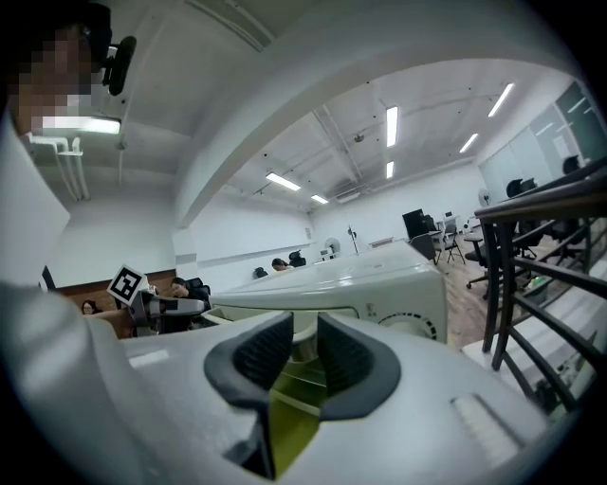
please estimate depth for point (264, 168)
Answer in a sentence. From the lens, point (264, 168) is about 131.6 inches away.
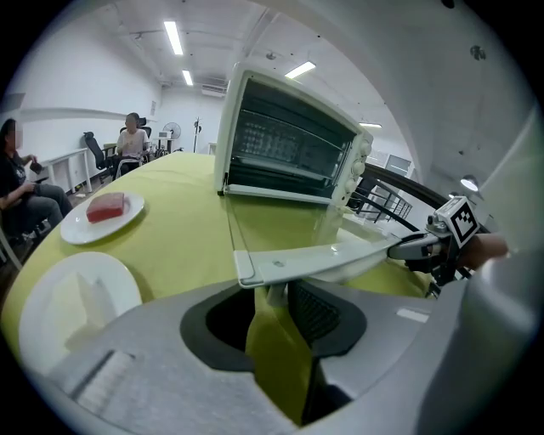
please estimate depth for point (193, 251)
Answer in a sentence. From the lens, point (193, 251) is about 5.2 inches away.
